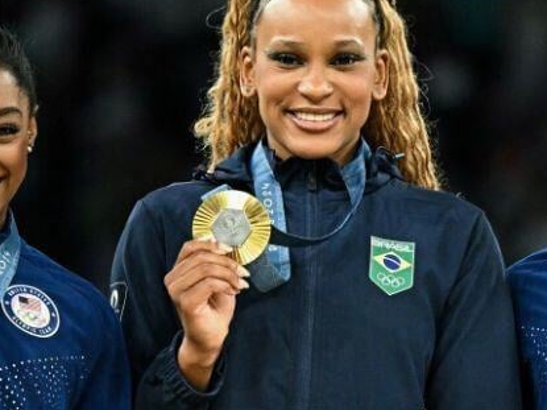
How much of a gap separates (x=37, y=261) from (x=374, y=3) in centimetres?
108

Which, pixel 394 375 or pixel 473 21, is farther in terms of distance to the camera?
pixel 473 21

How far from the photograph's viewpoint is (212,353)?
7571mm

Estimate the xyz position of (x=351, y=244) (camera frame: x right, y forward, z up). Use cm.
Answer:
(18, 795, -9)

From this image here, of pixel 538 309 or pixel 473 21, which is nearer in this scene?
pixel 538 309

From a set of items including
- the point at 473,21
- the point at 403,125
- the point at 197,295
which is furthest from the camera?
the point at 473,21

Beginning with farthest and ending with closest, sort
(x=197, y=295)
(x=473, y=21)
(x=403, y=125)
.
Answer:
(x=473, y=21), (x=403, y=125), (x=197, y=295)

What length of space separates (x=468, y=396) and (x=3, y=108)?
4.08ft

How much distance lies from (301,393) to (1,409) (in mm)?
673

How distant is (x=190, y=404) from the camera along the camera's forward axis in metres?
7.61

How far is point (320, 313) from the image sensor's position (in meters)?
7.78

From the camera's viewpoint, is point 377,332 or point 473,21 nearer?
point 377,332

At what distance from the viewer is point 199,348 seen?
7.56 metres

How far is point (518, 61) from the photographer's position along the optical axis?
56.9ft

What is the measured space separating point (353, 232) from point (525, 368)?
1.75 feet

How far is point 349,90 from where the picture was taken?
809 cm

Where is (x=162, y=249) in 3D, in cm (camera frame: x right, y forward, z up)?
(-26, 810, -11)

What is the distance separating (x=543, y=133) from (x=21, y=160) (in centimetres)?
921

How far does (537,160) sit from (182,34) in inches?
72.4

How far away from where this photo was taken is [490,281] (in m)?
7.99

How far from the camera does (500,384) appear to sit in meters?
7.80

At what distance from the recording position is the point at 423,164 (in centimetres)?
889

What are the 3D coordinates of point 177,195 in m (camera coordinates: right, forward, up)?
(-0.23, 8.20, 0.02)
